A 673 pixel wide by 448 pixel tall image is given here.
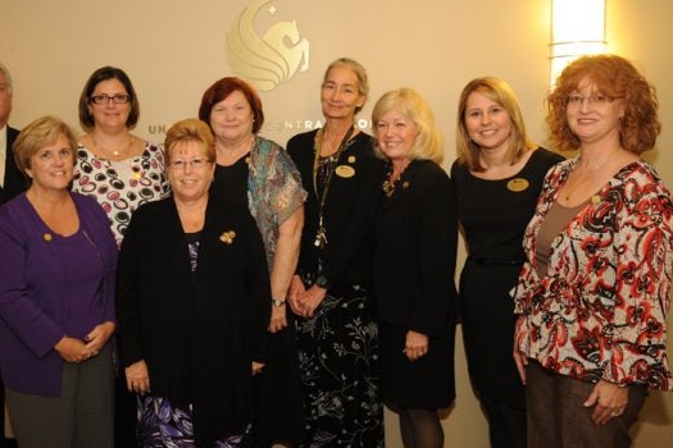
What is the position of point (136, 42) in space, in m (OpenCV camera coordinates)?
(-1.09, -0.99, 3.42)

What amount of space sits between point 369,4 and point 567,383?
214 centimetres

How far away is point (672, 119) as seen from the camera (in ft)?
11.2

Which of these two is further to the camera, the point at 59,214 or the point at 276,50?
the point at 276,50

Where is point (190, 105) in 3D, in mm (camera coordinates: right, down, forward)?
(-808, -655, 3474)

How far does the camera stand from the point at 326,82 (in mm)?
2939

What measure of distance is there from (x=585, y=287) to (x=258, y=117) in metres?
1.55

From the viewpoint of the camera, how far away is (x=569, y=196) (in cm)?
220

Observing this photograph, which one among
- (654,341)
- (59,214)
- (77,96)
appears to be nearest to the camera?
(654,341)

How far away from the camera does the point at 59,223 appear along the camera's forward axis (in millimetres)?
2413

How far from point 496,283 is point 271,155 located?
3.56 feet

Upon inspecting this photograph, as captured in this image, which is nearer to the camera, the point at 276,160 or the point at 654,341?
the point at 654,341

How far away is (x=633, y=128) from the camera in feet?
6.99

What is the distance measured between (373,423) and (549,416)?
0.94m

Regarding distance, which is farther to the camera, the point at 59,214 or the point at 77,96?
the point at 77,96

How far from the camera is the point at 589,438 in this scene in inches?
83.6

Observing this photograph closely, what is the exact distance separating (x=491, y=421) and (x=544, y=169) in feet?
3.53

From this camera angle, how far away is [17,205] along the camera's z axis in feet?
7.71

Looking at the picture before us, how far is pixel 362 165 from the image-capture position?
2861 millimetres

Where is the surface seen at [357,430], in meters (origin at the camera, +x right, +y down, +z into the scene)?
(0.09, 0.97, 2.99)

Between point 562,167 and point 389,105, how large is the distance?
762 mm

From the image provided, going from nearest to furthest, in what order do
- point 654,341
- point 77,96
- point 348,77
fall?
point 654,341 → point 348,77 → point 77,96

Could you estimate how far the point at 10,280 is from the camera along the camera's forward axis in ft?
7.53
